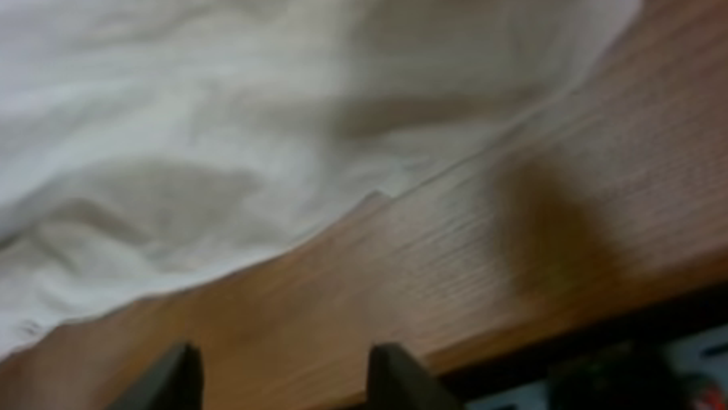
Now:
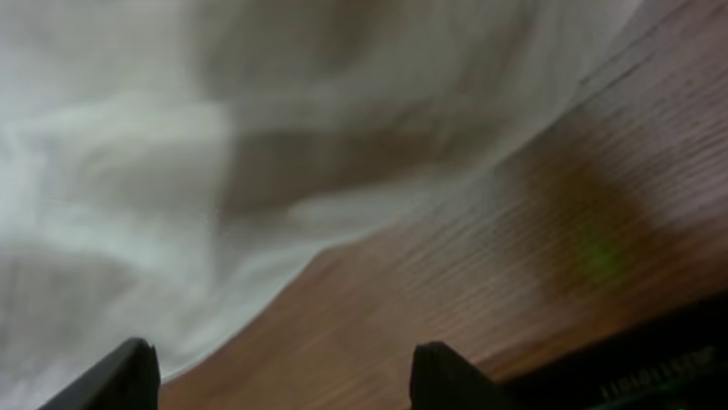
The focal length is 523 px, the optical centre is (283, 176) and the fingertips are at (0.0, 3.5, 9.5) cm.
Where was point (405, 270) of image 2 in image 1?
[417, 251]
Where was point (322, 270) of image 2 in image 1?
[357, 239]
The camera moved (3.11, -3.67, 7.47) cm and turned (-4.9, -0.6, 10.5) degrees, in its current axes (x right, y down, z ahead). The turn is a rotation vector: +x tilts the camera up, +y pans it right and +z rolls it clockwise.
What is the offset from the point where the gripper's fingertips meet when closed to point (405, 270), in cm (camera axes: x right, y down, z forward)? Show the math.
In image 1: (417, 251)
Lens distortion: small
Without the rotation = (417, 251) rotated by (4.9, 0.6, -10.5) degrees = (429, 180)
Disparity in y = 180 - 270 = -90 px
Pixels from centre = 180 - 176 = 4 px
Depth = (focal length × move down - pixels from centre × move ahead) / disparity = (523 × (-3.67) - 4 × 7.47) / (-90) = (-1919.41 - 29.88) / (-90) = -1949.29 / (-90) = 21.7 cm
Right of the camera = (x - centre x) × depth / focal length = (405 - 283) × 21.7 / 523 = 5.1 cm
Down from the camera = (y - centre y) × depth / focal length = (270 - 176) × 21.7 / 523 = 3.9 cm
Offset = (right, down, depth) - fingertips = (5.1, 3.9, 21.7) - (0.0, 3.5, 9.5) = (5.1, 0.4, 12.2) cm
Between the fingers? no
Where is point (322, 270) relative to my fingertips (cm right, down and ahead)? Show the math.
In image 1: (357, 239)
Lens distortion: small
Without the rotation = (357, 239) rotated by (4.9, 0.6, -10.5) degrees = (368, 179)
Disparity in y = 179 - 270 = -91 px
Pixels from centre = 179 - 176 = 3 px
Depth = (focal length × move down - pixels from centre × move ahead) / disparity = (523 × (-3.67) - 3 × 7.47) / (-91) = (-1919.41 - 22.41) / (-91) = -1941.82 / (-91) = 21.3 cm
Right of the camera = (x - centre x) × depth / focal length = (322 - 283) × 21.3 / 523 = 1.6 cm
Down from the camera = (y - centre y) × depth / focal length = (270 - 176) × 21.3 / 523 = 3.8 cm
Offset = (right, down, depth) - fingertips = (1.6, 3.8, 21.3) - (0.0, 3.5, 9.5) = (1.6, 0.3, 11.8) cm
Between the fingers? no
